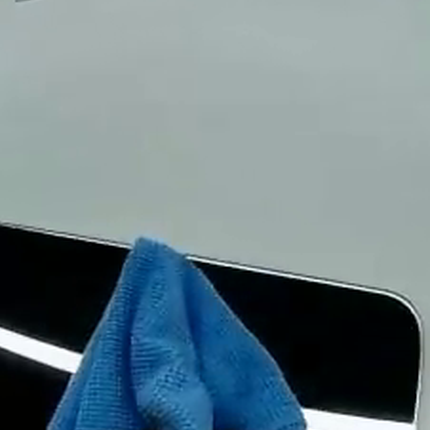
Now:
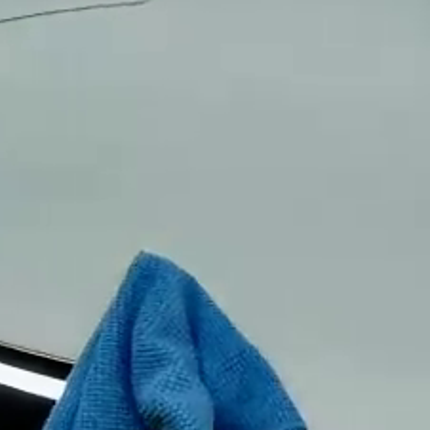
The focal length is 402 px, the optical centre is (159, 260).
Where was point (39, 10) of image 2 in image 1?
out of view
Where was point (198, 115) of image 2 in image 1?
[310, 77]
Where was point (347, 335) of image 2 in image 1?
out of view
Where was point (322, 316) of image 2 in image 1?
out of view
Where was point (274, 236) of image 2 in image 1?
[396, 178]
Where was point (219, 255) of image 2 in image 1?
[355, 190]
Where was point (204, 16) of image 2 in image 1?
out of view
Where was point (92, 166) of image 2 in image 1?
[222, 112]
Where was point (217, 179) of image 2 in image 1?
[340, 130]
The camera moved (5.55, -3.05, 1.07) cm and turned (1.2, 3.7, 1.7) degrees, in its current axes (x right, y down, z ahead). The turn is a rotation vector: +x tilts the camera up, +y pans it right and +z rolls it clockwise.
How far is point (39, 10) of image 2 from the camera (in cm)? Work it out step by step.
Match in image 1: out of view, so can't triangulate
Depth ~ 37.0 cm
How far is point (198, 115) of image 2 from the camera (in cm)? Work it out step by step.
Match in image 1: (310, 77)
Lens distortion: too large to triangulate
Depth ~ 22.2 cm
